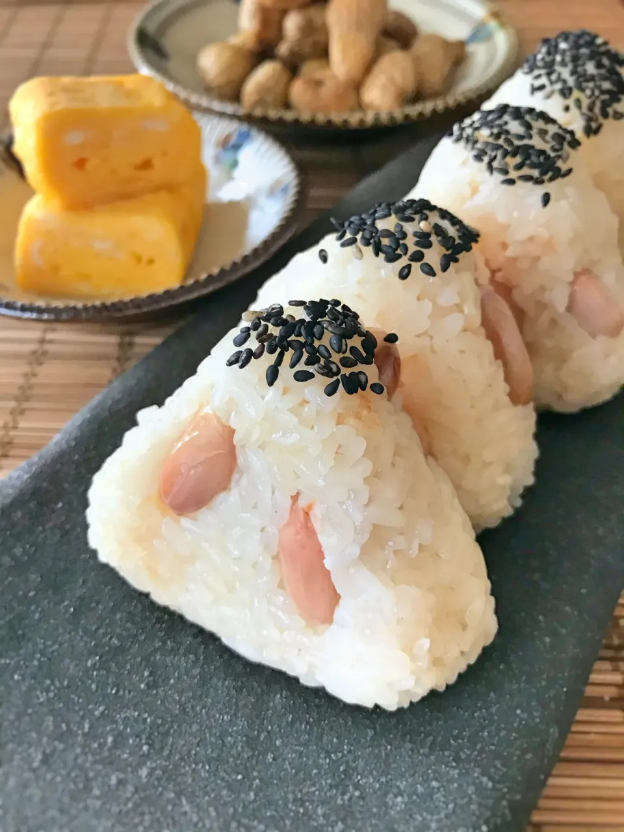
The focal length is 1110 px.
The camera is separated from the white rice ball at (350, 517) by 18.6 centimetres.
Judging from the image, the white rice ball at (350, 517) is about 7.2 centimetres long.
